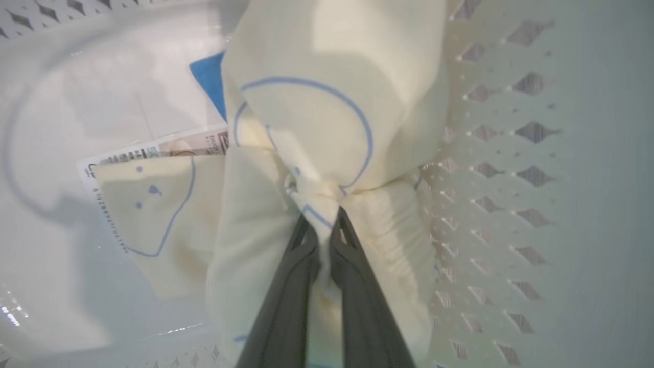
the depth at the surface at (x=139, y=93), in inches?

Approximately 5.1in.

So is the small blue tag @ (x=210, y=82) further from the camera than 10in, would you say?

nope

Estimate depth: the printed paper label @ (x=169, y=148). [inches]

Roughly 5.5in from the viewpoint.

Camera distance of the surface at (x=104, y=145), in inches?

It's about 5.1in away.

